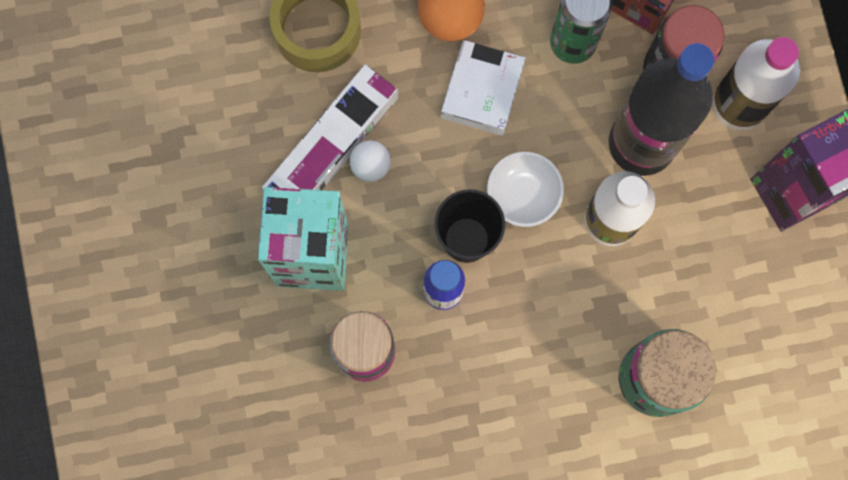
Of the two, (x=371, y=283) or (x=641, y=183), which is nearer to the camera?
(x=641, y=183)

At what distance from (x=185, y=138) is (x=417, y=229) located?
276mm

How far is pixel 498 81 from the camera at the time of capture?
1491 mm

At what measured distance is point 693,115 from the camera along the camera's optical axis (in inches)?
51.29

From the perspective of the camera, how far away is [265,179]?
150.1 centimetres

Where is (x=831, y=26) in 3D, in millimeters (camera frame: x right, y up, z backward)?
(584, 306, -1956)

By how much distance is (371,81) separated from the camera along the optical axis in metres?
1.481

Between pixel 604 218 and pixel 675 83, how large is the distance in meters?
0.188

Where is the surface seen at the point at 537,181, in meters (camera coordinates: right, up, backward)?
(0.125, 0.064, -1.498)

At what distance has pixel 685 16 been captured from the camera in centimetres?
140.6

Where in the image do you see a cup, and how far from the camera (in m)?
(469, 225), 1.489 m

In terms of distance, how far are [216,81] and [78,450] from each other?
1.406 ft

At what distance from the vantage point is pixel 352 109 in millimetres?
1476

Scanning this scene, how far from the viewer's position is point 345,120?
1.474m

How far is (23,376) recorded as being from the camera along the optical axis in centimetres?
213.5

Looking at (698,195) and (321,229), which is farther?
(698,195)

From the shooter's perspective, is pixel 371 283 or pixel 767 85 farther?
pixel 371 283

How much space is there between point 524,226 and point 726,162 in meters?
0.240

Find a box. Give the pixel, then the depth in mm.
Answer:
(482, 87), 1490 mm
